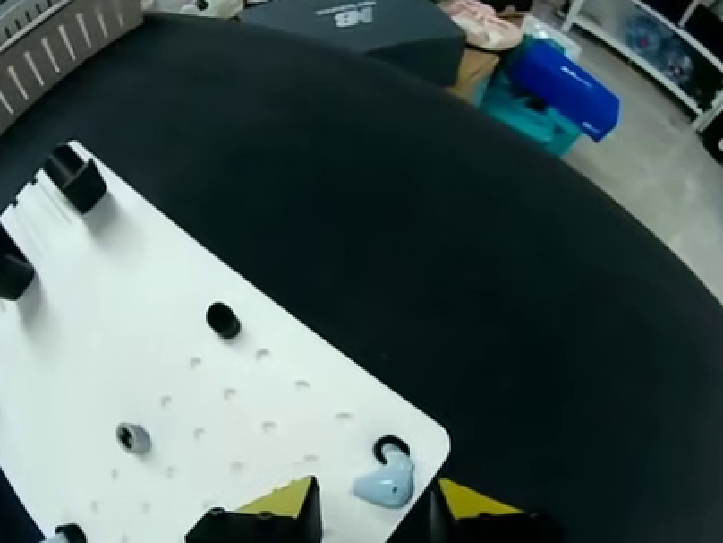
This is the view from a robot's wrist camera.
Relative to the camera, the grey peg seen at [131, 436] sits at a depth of 116 millimeters.
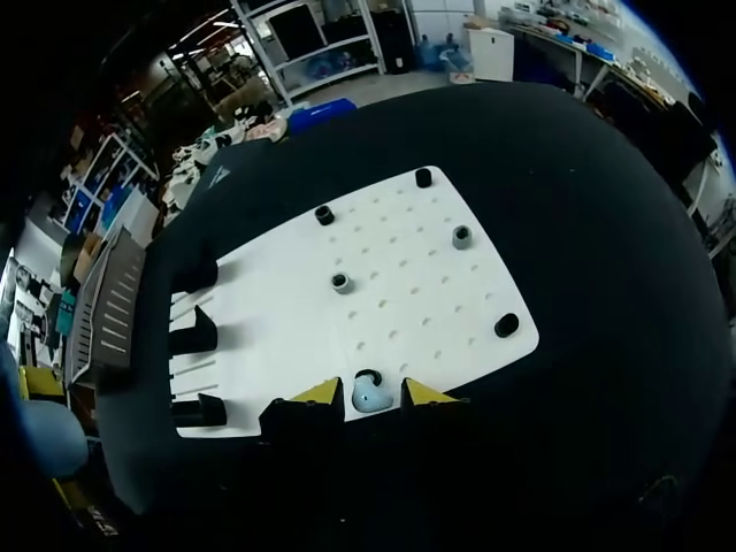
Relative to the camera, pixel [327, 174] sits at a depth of 216 millimeters.
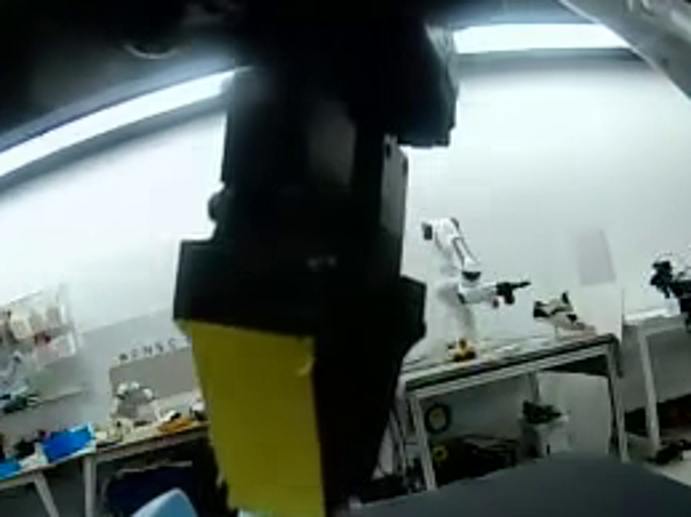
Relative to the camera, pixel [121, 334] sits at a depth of 3026 millimeters.
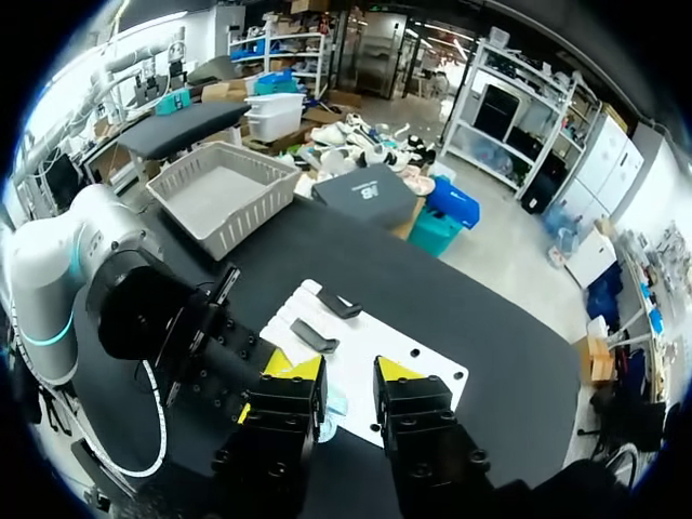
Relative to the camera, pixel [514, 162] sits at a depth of 2115 millimeters.
